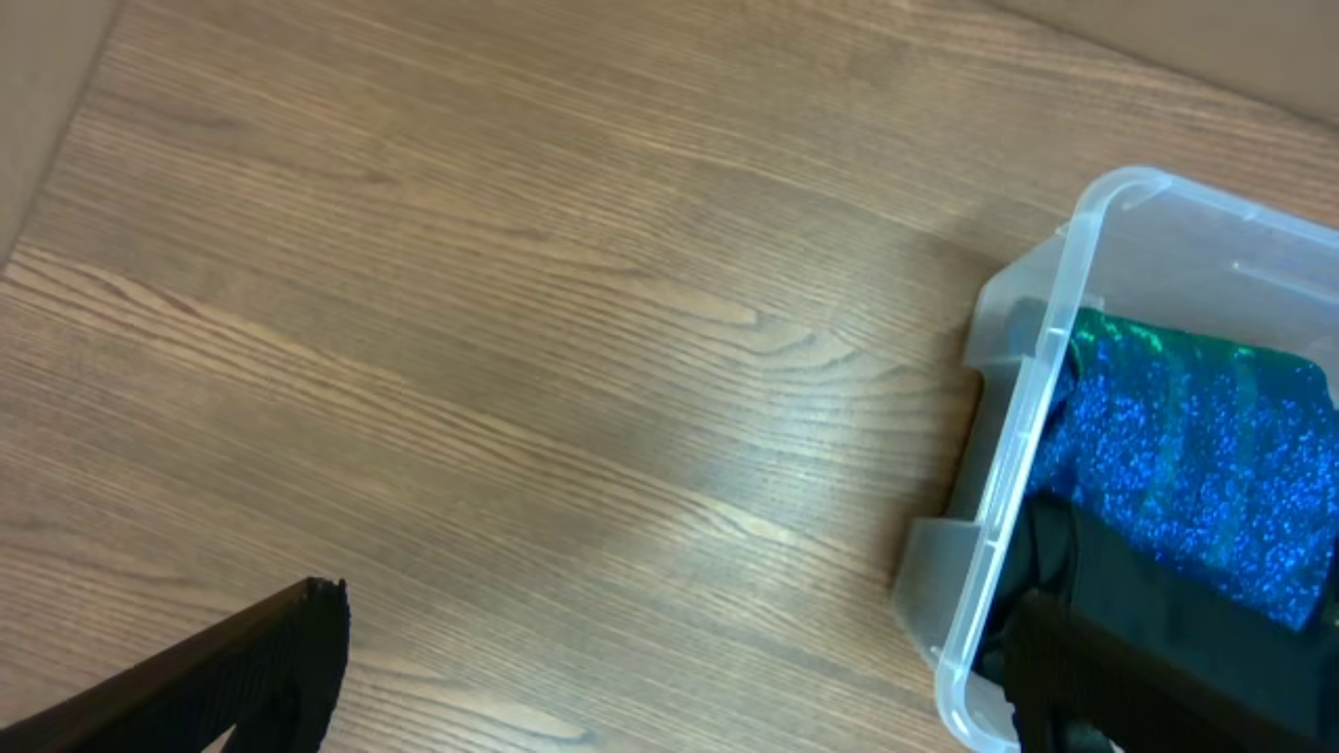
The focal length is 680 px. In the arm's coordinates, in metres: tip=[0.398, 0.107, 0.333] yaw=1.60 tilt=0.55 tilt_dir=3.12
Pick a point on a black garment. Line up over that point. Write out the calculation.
Black garment: pixel (1271, 666)
Going straight down, the gripper lands at: (653, 480)
Error right in the image: about 0.324 m
Error up in the image: about -0.087 m
Image right, in the arm's axes = (cos(yaw), sin(yaw)) = (cos(1.60), sin(1.60)) = (-0.029, 1.000)
Image up, in the arm's axes = (-sin(yaw), cos(yaw)) = (-1.000, -0.029)
Move = error right * image right + error up * image up = 0.324 * (-0.029, 1.000) + (-0.087) * (-1.000, -0.029) = (0.078, 0.327) m
Target = tip + move = (0.398, 0.107) + (0.078, 0.327) = (0.476, 0.434) m
Distance to move = sqrt(0.078^2 + 0.327^2) = 0.336 m
Lined up already (within 0.02 m)? 0.336 >= 0.02, so no
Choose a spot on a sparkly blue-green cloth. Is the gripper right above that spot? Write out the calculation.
Sparkly blue-green cloth: pixel (1187, 448)
Going straight down, the gripper lands at: (653, 480)
Error right in the image: about 0.298 m
Error up in the image: about 0.025 m
Image right, in the arm's axes = (cos(yaw), sin(yaw)) = (cos(1.60), sin(1.60)) = (-0.029, 1.000)
Image up, in the arm's axes = (-sin(yaw), cos(yaw)) = (-1.000, -0.029)
Move = error right * image right + error up * image up = 0.298 * (-0.029, 1.000) + 0.025 * (-1.000, -0.029) = (-0.034, 0.297) m
Target = tip + move = (0.398, 0.107) + (-0.034, 0.297) = (0.364, 0.404) m
Distance to move = sqrt((-0.034)^2 + 0.297^2) = 0.299 m
Lined up (within 0.02 m)? 0.299 >= 0.02, so no
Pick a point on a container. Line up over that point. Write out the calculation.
Container: pixel (1168, 254)
Going straight down, the gripper lands at: (653, 480)
Error right in the image: about 0.272 m
Error up in the image: about 0.128 m
Image right, in the arm's axes = (cos(yaw), sin(yaw)) = (cos(1.60), sin(1.60)) = (-0.029, 1.000)
Image up, in the arm's axes = (-sin(yaw), cos(yaw)) = (-1.000, -0.029)
Move = error right * image right + error up * image up = 0.272 * (-0.029, 1.000) + 0.128 * (-1.000, -0.029) = (-0.136, 0.268) m
Target = tip + move = (0.398, 0.107) + (-0.136, 0.268) = (0.262, 0.375) m
Distance to move = sqrt((-0.136)^2 + 0.268^2) = 0.301 m
Lined up already (within 0.02 m)? 0.301 >= 0.02, so no
